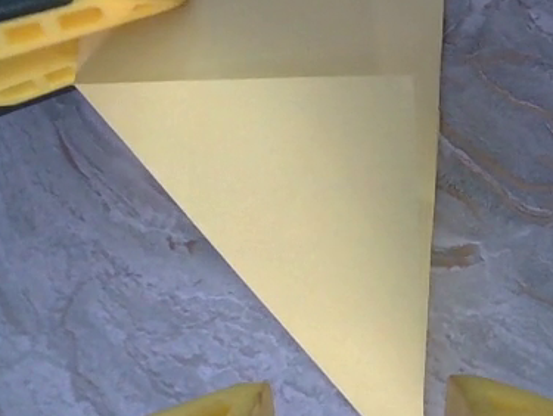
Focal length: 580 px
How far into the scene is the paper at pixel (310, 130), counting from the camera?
About 0.16 m.
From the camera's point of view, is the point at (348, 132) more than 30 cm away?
No.
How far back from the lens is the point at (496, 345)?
About 0.14 m.
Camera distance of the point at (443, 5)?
About 0.15 m.
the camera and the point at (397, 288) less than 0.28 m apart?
Yes.
